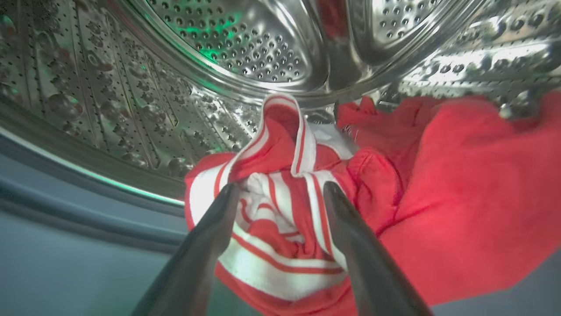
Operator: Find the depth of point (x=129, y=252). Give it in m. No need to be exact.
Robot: 0.12 metres.
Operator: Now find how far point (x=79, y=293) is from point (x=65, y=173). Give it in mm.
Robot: 74 millimetres.
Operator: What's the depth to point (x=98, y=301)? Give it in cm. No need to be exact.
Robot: 10 centimetres.
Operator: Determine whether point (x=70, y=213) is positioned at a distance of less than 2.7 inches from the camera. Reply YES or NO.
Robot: NO.
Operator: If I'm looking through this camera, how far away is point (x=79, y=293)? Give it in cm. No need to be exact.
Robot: 10 centimetres.
